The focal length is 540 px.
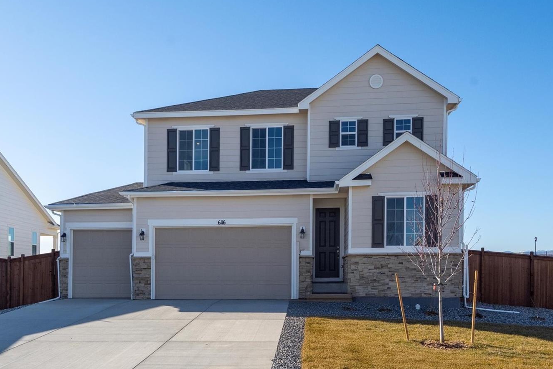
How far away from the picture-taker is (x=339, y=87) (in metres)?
17.5

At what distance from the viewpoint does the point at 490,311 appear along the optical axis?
14730mm

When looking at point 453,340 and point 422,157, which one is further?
point 422,157

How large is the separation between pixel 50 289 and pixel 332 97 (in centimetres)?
1126

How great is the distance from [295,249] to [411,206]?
143 inches

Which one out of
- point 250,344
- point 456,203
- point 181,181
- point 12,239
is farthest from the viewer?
point 12,239

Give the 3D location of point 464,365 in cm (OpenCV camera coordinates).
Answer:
(290, 279, 843)

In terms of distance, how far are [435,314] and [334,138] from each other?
20.9 feet

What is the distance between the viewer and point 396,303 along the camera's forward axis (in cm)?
1509

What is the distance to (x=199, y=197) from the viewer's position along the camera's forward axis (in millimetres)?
16678

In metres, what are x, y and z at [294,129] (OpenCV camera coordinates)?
(0.58, -1.78, 17.86)

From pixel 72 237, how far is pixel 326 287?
27.4ft

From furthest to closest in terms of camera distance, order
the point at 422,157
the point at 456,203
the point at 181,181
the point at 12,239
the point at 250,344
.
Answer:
1. the point at 12,239
2. the point at 181,181
3. the point at 422,157
4. the point at 456,203
5. the point at 250,344

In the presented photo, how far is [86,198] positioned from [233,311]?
7318 mm

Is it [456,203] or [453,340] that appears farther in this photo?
[456,203]

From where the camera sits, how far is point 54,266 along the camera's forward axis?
18117 millimetres

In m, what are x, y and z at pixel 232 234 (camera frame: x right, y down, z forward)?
(-1.37, 1.55, 16.67)

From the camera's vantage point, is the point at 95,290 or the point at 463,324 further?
the point at 95,290

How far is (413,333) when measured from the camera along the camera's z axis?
1107 centimetres

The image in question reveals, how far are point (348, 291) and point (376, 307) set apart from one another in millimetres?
1095

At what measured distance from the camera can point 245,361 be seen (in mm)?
8978

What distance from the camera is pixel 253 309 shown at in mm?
14185

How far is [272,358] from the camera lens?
29.9 ft
